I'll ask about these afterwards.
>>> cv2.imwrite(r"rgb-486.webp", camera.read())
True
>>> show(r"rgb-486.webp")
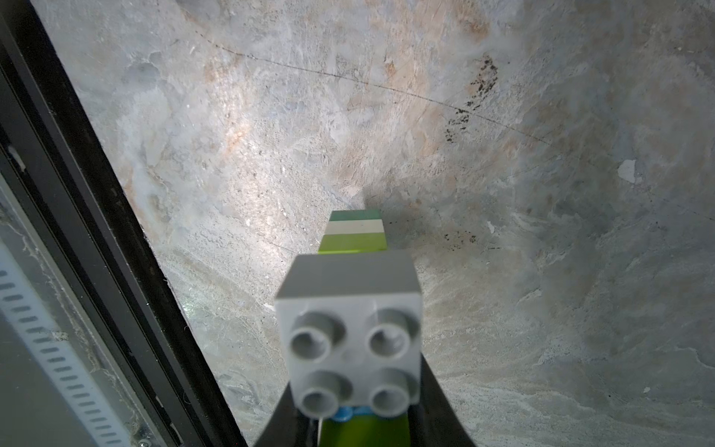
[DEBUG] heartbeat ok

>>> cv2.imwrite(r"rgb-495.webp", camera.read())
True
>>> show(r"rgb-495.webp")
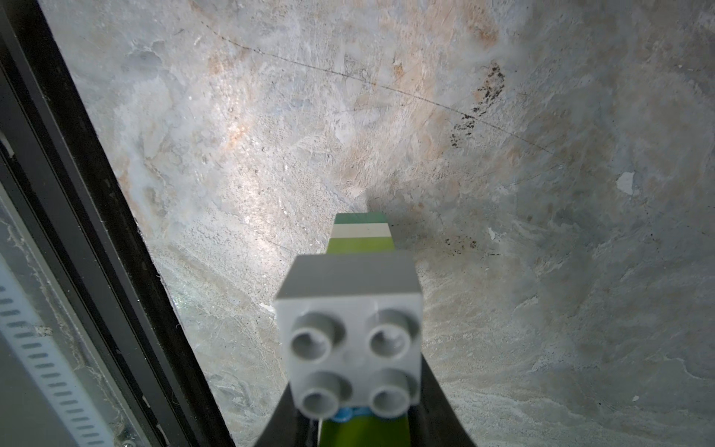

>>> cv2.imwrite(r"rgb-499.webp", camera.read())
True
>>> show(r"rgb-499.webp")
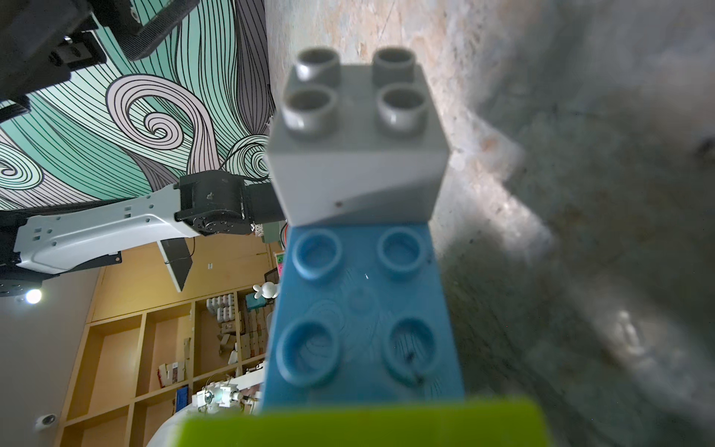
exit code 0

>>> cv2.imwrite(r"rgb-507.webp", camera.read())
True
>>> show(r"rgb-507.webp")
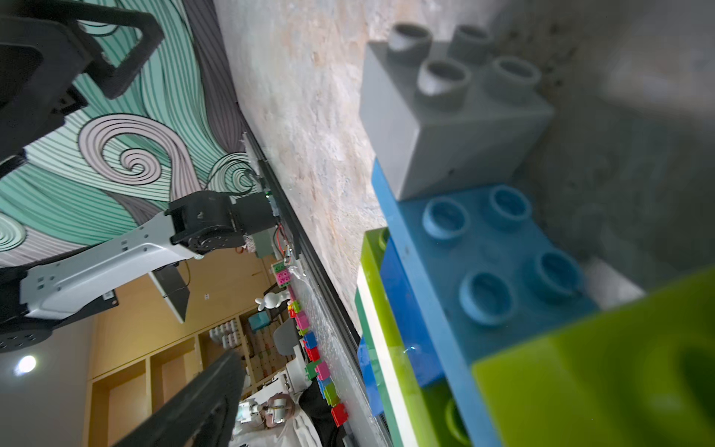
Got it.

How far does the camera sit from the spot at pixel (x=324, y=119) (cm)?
17.3

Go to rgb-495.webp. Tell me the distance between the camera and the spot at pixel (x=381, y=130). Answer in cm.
18.5

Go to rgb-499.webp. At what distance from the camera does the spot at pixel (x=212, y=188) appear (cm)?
36.4

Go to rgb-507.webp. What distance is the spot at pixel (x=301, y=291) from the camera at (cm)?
56.2

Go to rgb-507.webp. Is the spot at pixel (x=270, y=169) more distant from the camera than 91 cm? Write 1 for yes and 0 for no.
0

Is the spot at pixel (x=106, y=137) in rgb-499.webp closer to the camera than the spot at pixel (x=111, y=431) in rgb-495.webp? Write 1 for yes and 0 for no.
0

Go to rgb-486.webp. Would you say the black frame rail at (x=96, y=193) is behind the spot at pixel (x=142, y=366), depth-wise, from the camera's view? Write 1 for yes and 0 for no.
0

